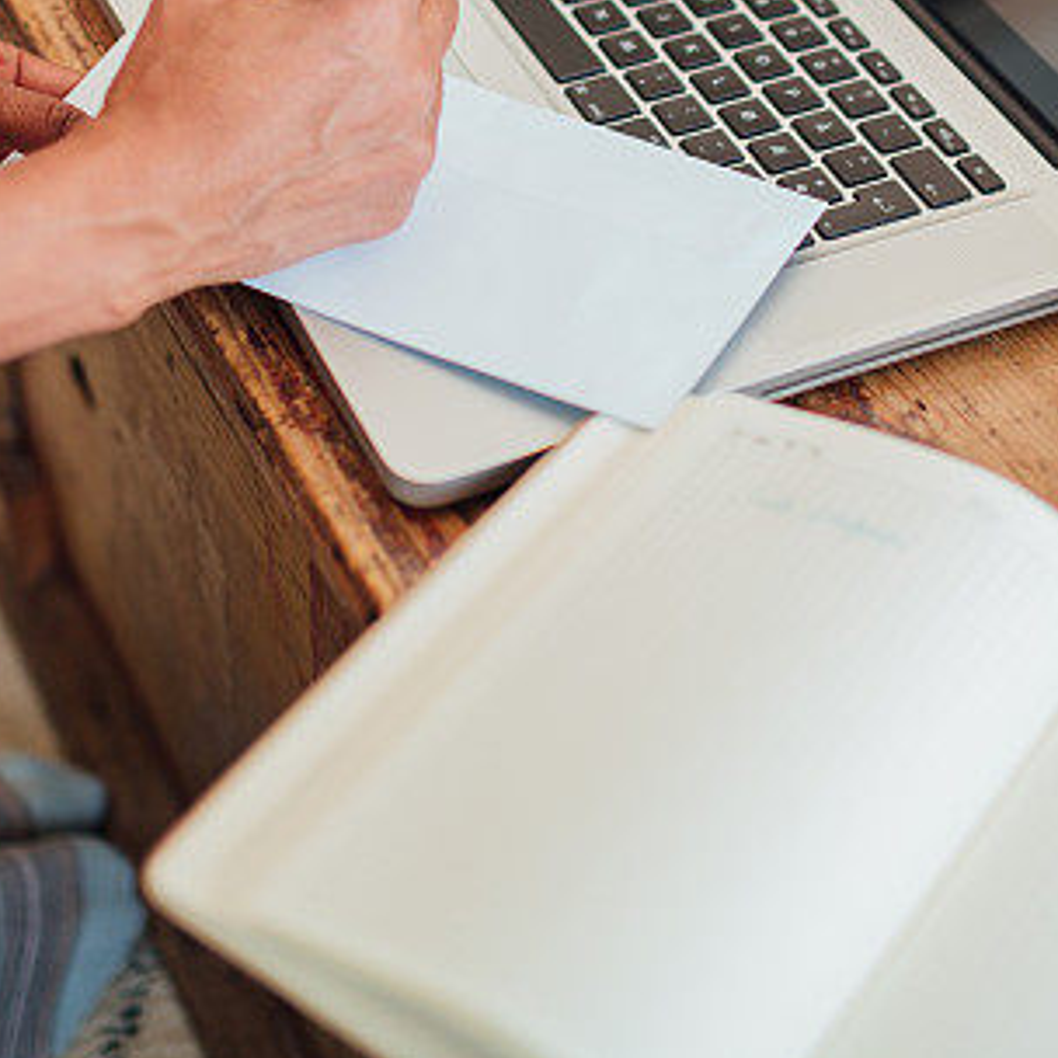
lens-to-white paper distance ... 59.2 cm.
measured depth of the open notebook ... 47.7 cm.
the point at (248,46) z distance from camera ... 58.0 cm.
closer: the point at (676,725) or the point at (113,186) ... The point at (676,725).
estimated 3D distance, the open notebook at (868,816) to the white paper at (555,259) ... 16.2 cm.
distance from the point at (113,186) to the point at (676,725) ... 17.3 cm.
